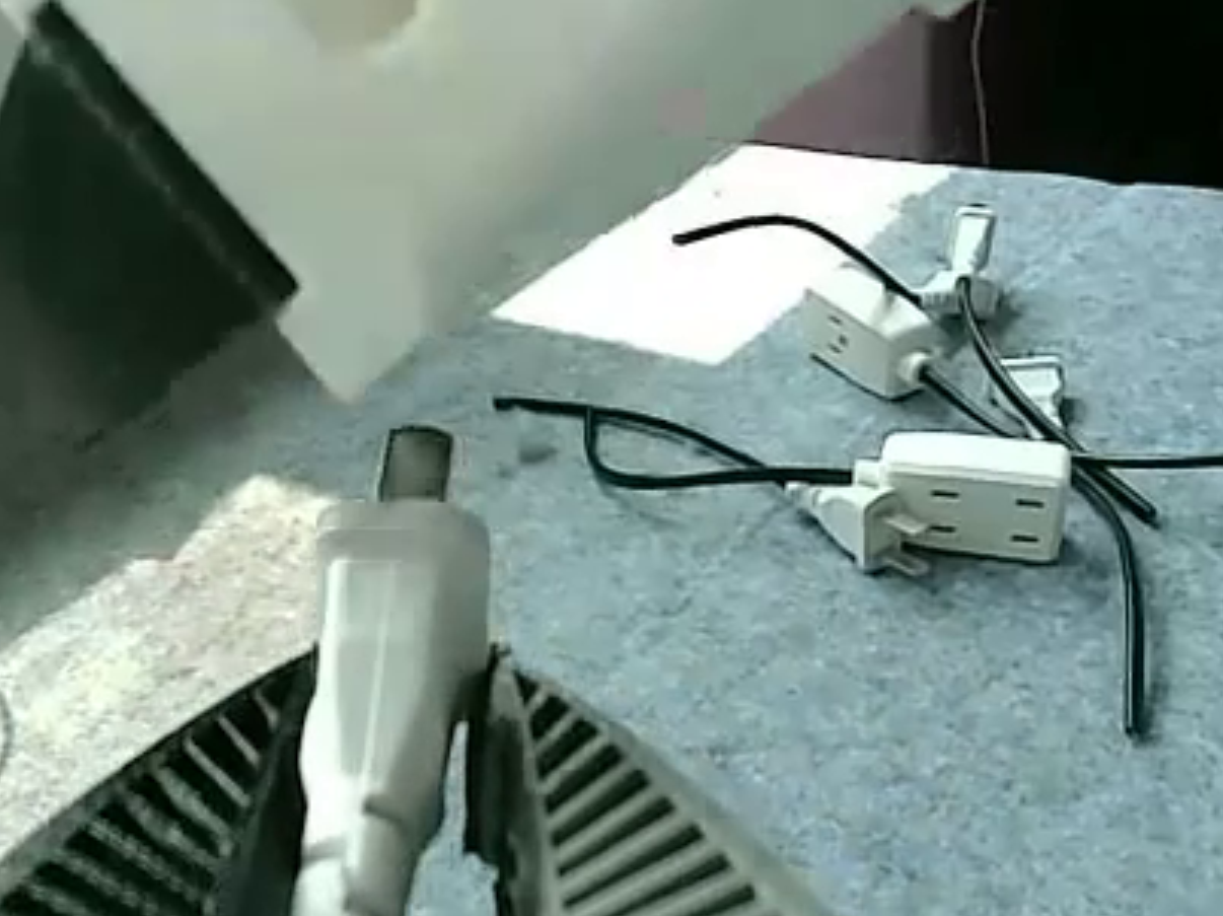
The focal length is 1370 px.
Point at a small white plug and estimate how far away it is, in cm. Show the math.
Location: (877, 339)
Endpoints: (840, 372), (893, 294)
Apparent size = √((893 − 840)² + (372 − 294)²) = 94 px
Real size ≈ 3.6 cm
Depth = focal length × real size / apparent size = 1370 × 3.6 / 94 = 52.5 cm
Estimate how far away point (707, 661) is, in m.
0.411
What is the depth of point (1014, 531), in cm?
42.6
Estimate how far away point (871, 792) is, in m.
0.354
